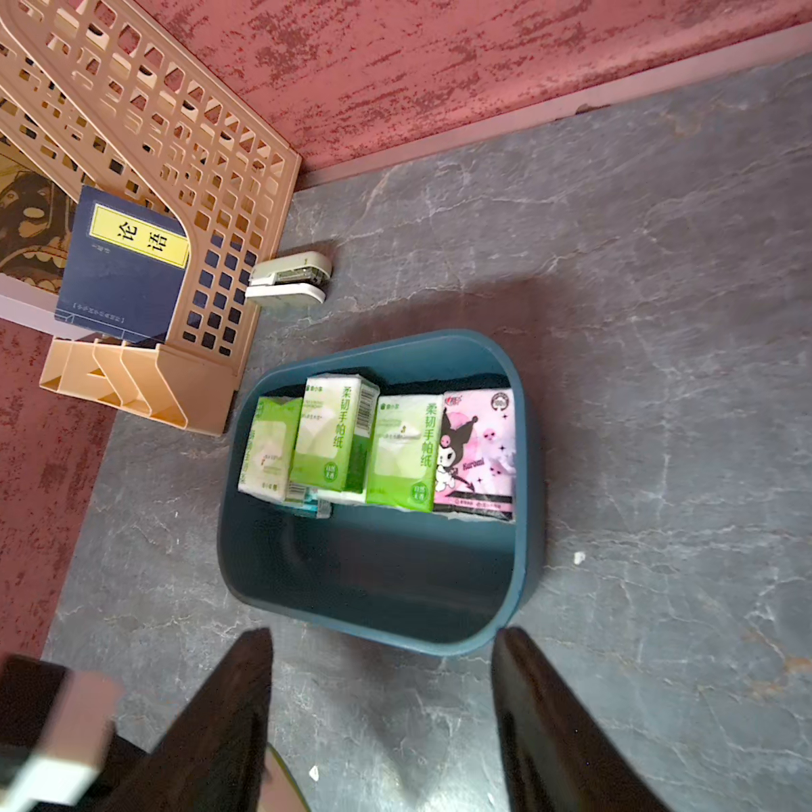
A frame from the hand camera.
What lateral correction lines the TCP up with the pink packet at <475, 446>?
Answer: right 5.9 cm
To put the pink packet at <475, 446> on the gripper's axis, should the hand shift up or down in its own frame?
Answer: down
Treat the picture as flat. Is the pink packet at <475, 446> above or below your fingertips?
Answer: above
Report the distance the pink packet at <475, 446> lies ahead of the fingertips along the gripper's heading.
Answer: 17.0 cm
